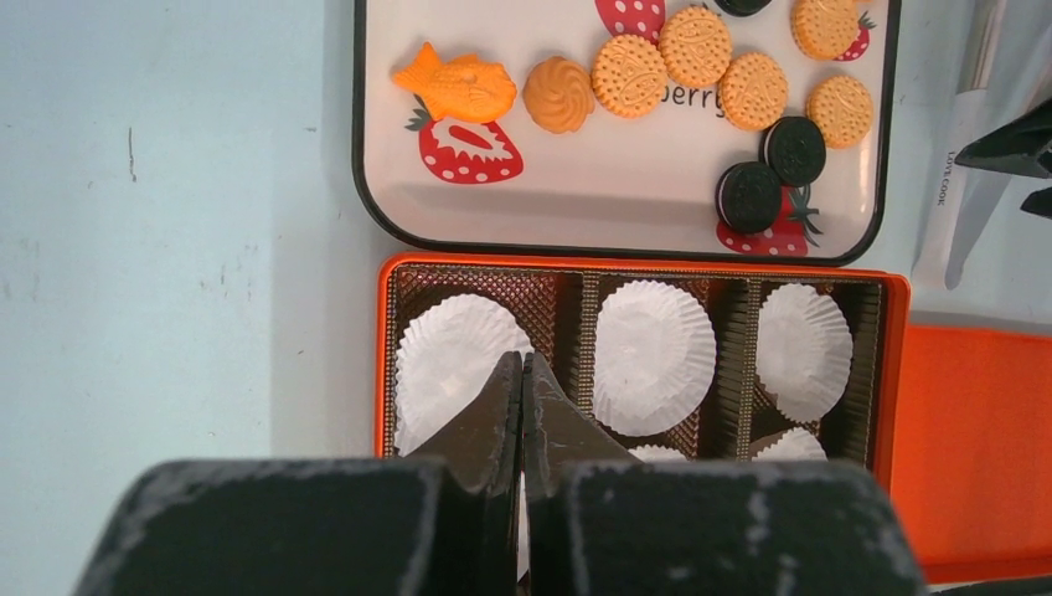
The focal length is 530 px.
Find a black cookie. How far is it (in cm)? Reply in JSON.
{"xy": [751, 186], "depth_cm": 34.1}
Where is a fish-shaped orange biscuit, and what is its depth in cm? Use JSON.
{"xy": [465, 90], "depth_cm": 27.9}
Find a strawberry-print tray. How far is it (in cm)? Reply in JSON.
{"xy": [498, 186], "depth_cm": 30.6}
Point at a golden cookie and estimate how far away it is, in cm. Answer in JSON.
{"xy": [695, 34], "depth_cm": 32.4}
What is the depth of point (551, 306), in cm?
31.2
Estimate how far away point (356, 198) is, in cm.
28.7
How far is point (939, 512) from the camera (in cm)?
43.4
